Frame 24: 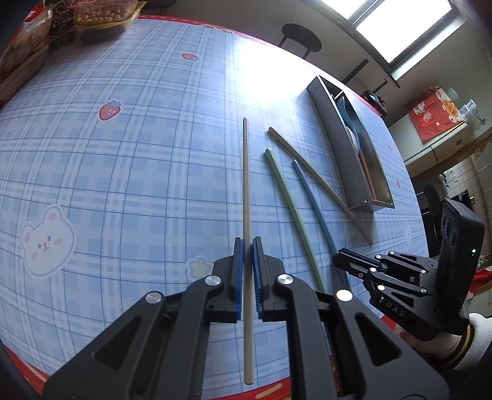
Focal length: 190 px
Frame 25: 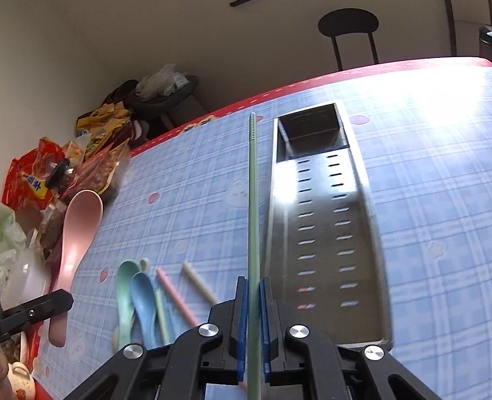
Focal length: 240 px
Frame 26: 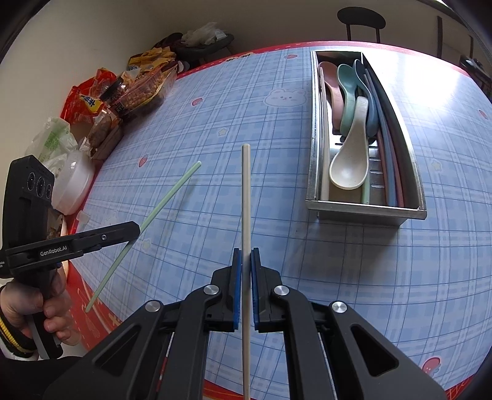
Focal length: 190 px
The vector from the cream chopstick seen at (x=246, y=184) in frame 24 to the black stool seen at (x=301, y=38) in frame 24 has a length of 111.0 cm.
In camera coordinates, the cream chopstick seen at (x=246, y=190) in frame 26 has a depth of 12.8 cm.
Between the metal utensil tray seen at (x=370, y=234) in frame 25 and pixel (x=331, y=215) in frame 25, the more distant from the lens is pixel (x=331, y=215) in frame 25.
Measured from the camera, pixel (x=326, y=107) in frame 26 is 19.3 cm away.
